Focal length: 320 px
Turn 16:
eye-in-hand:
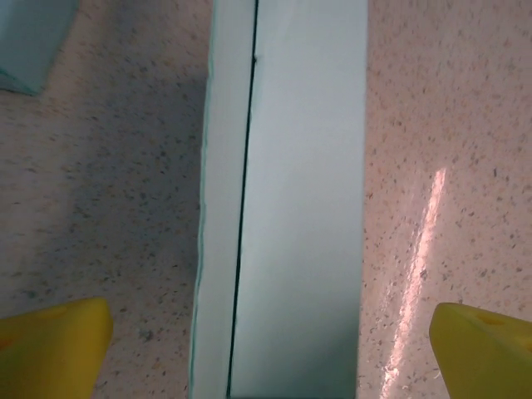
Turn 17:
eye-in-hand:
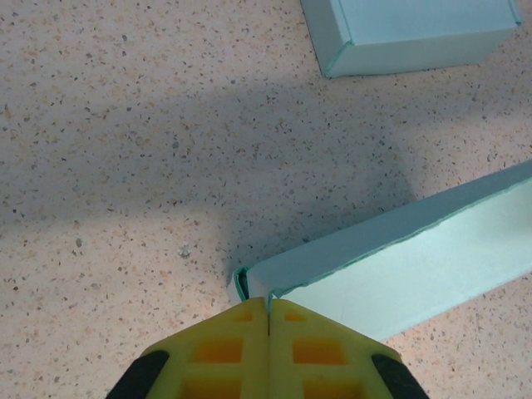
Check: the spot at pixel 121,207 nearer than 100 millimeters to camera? no
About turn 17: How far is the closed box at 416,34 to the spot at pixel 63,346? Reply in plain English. They're about 300 millimeters apart.
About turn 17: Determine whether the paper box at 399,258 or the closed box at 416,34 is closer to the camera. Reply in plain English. The paper box sits closer.
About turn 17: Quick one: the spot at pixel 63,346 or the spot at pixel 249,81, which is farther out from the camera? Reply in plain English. Looks like the spot at pixel 249,81.
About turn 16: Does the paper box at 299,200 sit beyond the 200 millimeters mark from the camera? no
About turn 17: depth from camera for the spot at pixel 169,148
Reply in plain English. Around 217 millimeters.
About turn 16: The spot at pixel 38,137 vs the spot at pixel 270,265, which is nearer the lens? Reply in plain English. The spot at pixel 270,265 sits closer.
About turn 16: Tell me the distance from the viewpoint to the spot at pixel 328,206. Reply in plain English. Estimated at 98 millimeters.
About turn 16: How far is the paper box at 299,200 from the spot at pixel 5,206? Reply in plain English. Approximately 195 millimeters.
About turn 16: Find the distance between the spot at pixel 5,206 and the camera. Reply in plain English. That's 195 millimeters.
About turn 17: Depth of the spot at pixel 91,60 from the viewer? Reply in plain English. I'd say 216 millimeters.
